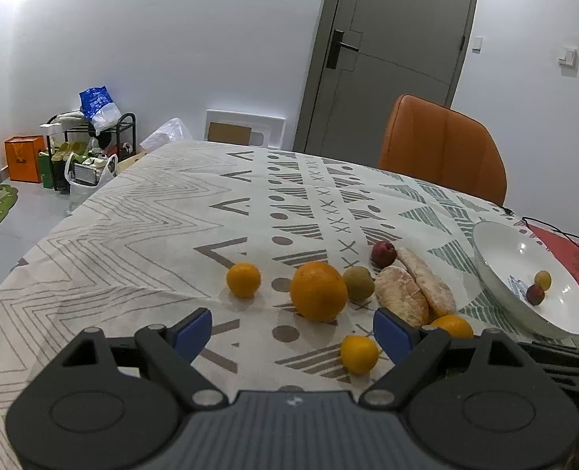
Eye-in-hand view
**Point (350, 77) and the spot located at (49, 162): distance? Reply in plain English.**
Estimated: 2009 millimetres.

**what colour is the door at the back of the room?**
The door is dark grey.

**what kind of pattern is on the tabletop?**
wavy wood-grain-like lines

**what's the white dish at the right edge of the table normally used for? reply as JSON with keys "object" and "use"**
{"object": "white dish", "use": "holding or serving food"}

